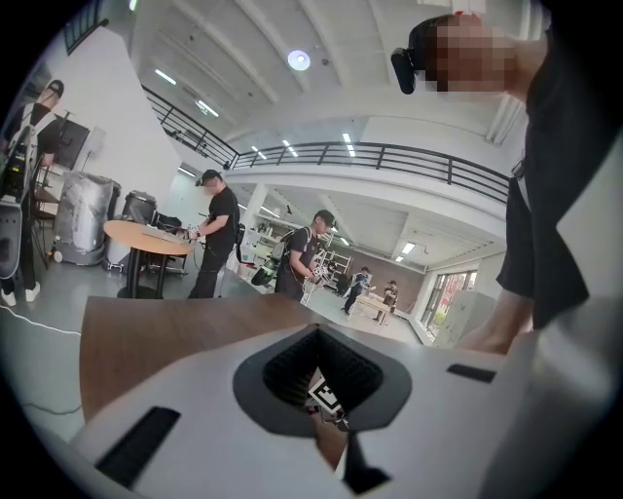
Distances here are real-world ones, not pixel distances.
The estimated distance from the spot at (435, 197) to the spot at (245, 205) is 7.34 m.
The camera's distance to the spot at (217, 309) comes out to 0.61 m.
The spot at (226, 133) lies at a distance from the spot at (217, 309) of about 8.53 m.
